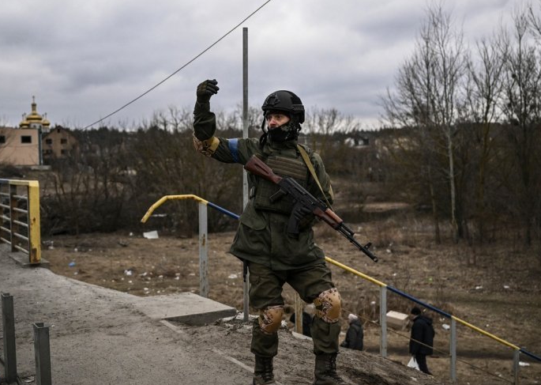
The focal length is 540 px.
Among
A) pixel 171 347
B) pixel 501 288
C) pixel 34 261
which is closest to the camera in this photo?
pixel 171 347

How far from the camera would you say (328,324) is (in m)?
3.40

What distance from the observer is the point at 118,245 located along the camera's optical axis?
17425 millimetres

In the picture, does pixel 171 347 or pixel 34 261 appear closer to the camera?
pixel 171 347

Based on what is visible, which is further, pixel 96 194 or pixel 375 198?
pixel 375 198

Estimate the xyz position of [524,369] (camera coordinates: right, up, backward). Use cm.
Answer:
(430, -300, -914)

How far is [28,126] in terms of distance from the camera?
54675mm

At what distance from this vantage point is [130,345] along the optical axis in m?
4.54

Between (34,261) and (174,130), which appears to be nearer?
(34,261)

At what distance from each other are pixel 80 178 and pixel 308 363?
17634 mm

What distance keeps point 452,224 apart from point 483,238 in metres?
1.34

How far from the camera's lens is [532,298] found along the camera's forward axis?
1324cm

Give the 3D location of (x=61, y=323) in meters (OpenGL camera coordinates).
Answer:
(-2.00, -1.25, -5.23)

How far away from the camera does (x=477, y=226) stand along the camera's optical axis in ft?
67.5

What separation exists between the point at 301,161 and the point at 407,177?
76.9 feet

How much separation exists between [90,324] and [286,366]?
6.74 ft

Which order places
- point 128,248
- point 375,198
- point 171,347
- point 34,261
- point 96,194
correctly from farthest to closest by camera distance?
1. point 375,198
2. point 96,194
3. point 128,248
4. point 34,261
5. point 171,347

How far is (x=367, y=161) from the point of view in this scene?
4475cm

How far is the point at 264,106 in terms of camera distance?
354 cm

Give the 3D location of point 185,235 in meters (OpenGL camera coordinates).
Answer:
(-3.12, -1.59, -19.94)

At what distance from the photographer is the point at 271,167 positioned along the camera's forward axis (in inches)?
141

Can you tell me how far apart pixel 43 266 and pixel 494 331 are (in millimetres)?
8436

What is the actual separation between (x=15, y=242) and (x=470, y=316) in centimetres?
908
